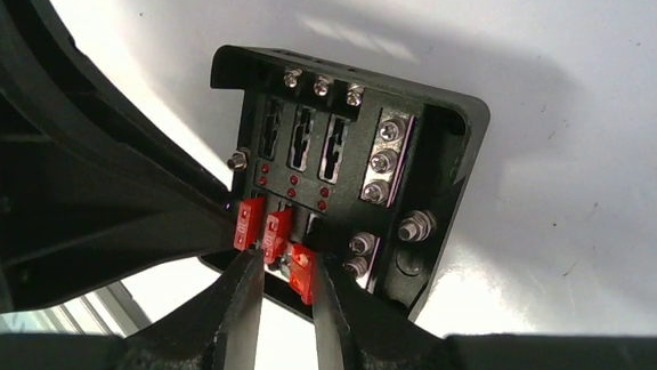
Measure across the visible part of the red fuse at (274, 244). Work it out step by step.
Real size ≈ 1.9 cm
Edge pixels: (272, 263), (280, 212)
Apparent size = √((280 − 272)² + (263 − 212)²) = 52 px
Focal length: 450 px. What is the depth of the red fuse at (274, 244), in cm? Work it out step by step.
Depth = focal length × real size / apparent size = 450 × 1.9 / 52 = 16.4 cm
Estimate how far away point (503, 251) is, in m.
0.151
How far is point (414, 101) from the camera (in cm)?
12.6
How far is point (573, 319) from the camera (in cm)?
14.5
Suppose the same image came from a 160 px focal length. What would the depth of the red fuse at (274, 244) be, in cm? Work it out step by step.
Depth = focal length × real size / apparent size = 160 × 1.9 / 52 = 5.8 cm
